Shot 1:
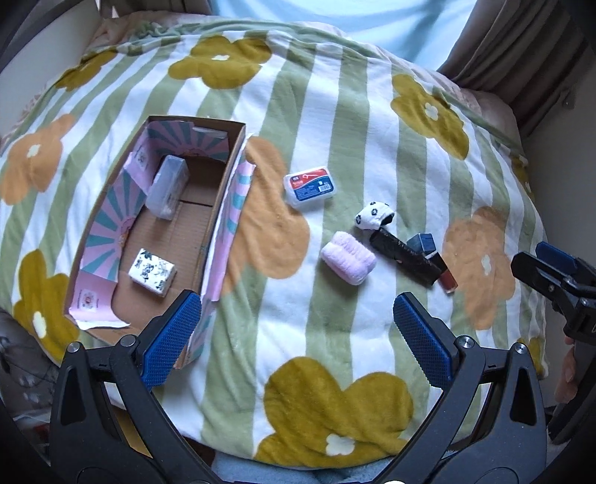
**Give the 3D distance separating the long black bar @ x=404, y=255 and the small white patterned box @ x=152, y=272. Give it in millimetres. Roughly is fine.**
344

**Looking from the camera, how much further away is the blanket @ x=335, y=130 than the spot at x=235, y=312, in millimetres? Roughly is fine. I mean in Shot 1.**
99

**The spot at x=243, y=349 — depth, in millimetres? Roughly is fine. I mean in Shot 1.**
244

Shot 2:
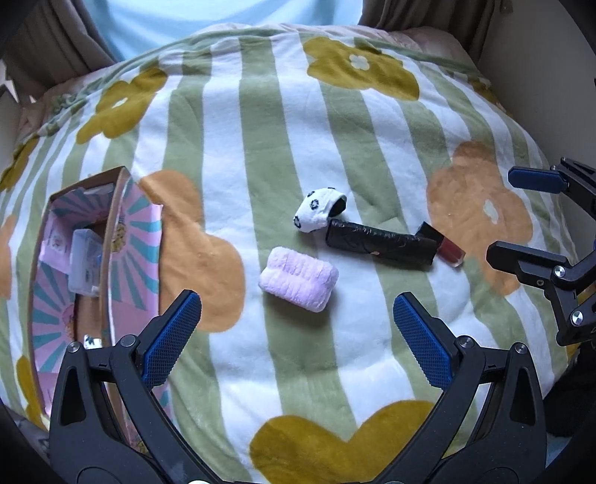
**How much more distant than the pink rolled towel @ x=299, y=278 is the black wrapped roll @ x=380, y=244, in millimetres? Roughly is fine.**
36

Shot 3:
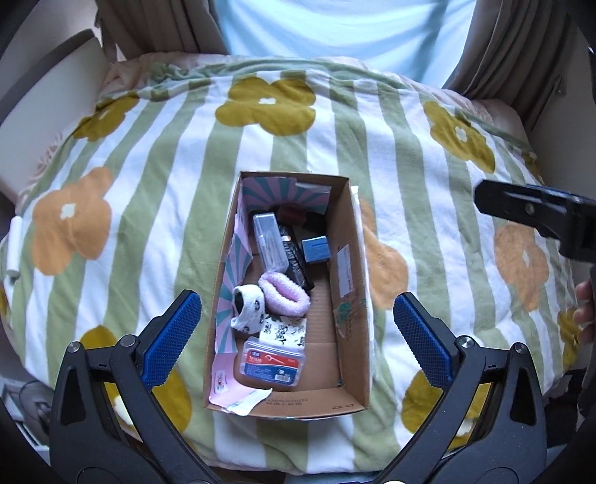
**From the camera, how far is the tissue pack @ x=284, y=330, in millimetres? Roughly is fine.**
268

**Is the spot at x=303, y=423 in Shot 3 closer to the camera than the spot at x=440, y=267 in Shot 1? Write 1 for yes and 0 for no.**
1

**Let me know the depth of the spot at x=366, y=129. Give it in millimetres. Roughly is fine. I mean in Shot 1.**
363

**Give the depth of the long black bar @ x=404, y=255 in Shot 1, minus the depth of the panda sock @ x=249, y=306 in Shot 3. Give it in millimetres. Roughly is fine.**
59

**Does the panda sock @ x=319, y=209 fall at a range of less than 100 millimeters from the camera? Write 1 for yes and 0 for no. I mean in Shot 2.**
0

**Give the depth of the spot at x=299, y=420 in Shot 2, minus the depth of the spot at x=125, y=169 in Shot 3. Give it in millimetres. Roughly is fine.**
-202

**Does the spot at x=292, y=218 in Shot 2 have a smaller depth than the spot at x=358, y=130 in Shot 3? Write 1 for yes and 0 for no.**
1

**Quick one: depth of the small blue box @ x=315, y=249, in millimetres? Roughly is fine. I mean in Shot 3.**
320

